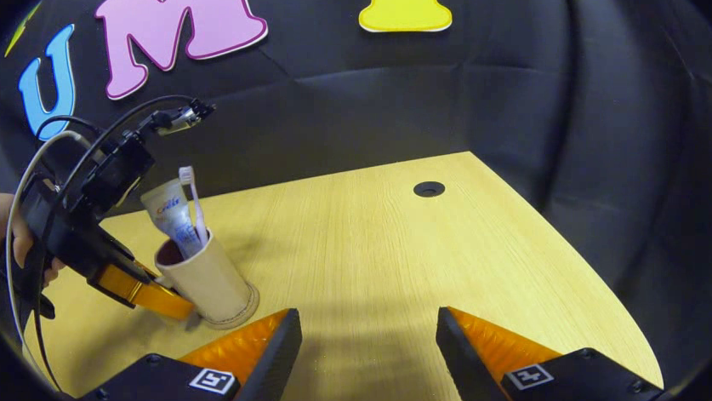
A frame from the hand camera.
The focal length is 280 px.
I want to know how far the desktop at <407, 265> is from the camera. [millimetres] Approx. 299 mm.
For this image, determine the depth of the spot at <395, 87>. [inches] Approx. 17.7 in.
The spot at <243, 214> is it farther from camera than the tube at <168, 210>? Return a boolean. True
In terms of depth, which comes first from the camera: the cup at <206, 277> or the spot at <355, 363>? The spot at <355, 363>.
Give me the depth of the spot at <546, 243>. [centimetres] Approx. 27.6 cm.
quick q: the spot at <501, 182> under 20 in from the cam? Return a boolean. True
